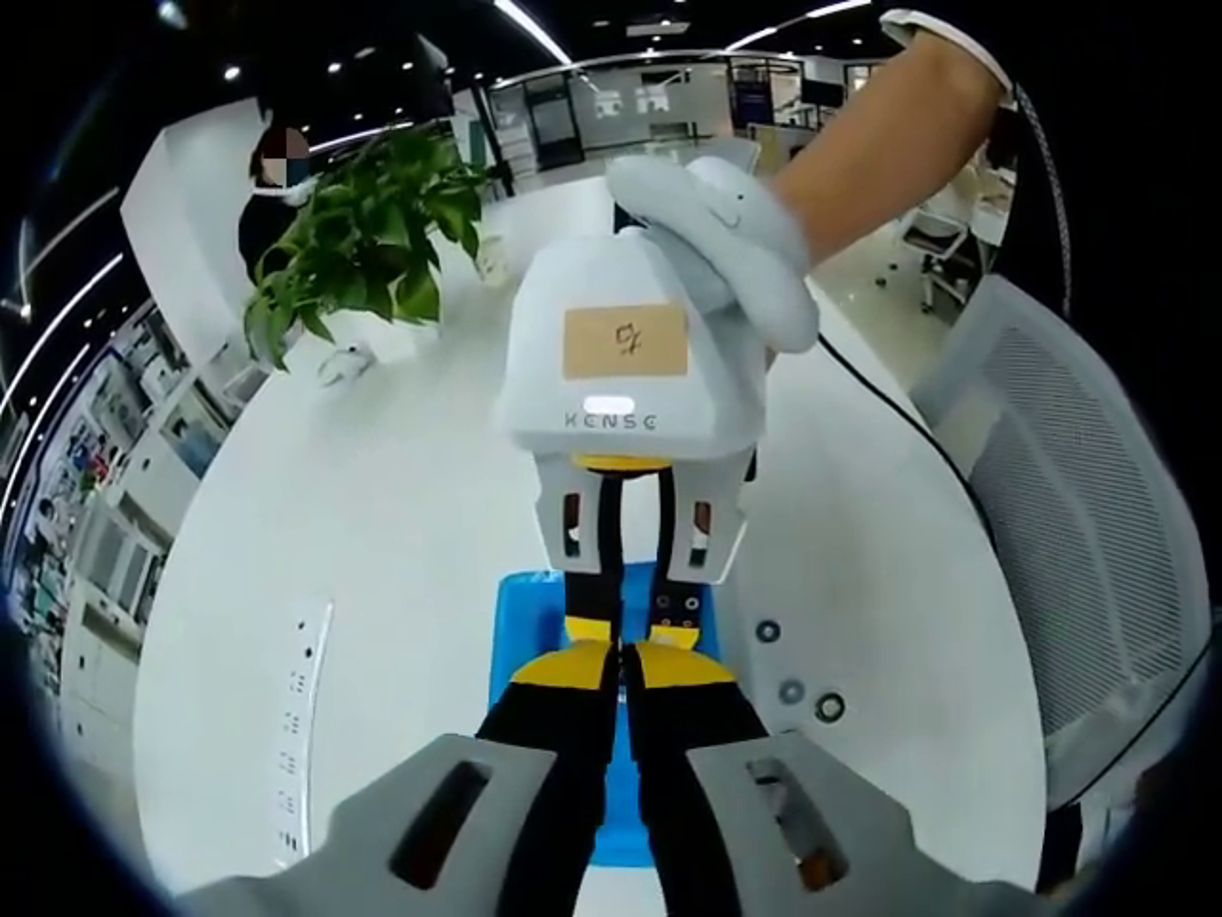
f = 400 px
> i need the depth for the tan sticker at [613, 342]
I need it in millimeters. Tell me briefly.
The tan sticker at [613, 342] sits 78 millimeters from the camera.
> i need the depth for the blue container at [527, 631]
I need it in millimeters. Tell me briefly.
The blue container at [527, 631] sits 233 millimeters from the camera.
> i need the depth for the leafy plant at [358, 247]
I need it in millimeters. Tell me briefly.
The leafy plant at [358, 247] sits 355 millimeters from the camera.
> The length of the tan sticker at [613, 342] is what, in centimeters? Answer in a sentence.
In real life, the tan sticker at [613, 342] is about 2.5 centimeters long.
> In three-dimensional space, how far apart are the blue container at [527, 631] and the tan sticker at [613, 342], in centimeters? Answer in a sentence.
The distance of the blue container at [527, 631] from the tan sticker at [613, 342] is about 20.9 centimeters.
